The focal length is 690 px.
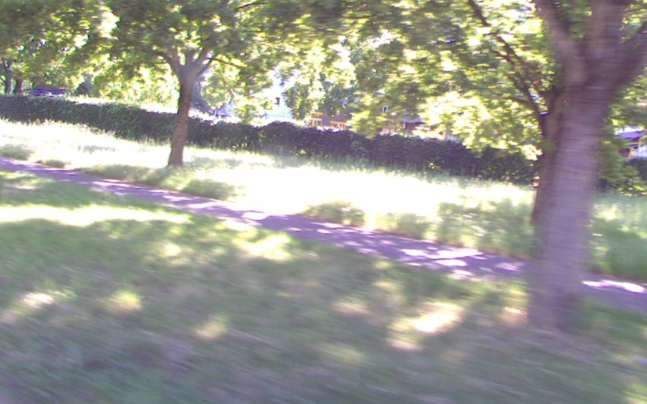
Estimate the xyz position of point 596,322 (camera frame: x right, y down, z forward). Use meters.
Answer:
(2.49, 1.05, 6.19)

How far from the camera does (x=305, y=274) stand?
710 centimetres

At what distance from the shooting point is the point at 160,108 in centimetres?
4616

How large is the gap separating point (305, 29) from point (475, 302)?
8580 millimetres

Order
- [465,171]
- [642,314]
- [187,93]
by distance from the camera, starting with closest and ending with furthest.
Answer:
[642,314] → [187,93] → [465,171]

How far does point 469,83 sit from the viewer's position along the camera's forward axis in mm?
12217

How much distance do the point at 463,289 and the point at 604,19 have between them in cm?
313

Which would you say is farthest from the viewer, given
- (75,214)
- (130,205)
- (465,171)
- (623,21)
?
(465,171)

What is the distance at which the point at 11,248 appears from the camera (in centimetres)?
677

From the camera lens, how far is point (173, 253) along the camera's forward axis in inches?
300

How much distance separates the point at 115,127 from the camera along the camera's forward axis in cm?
4322

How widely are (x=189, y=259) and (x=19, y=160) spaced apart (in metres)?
15.8

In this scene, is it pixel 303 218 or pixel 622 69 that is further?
pixel 303 218

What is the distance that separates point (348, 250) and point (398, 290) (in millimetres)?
2647

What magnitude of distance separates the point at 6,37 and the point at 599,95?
15877 millimetres

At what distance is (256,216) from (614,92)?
25.9 ft

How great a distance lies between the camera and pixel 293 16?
13293 mm

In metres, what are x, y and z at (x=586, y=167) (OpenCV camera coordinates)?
(2.21, -0.28, 5.66)

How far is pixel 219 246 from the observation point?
8362 mm

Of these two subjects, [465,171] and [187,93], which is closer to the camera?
[187,93]

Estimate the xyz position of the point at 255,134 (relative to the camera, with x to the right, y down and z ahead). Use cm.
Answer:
(-391, -380, 3997)

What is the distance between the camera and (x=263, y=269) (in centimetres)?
723

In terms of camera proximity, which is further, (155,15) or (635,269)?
(155,15)
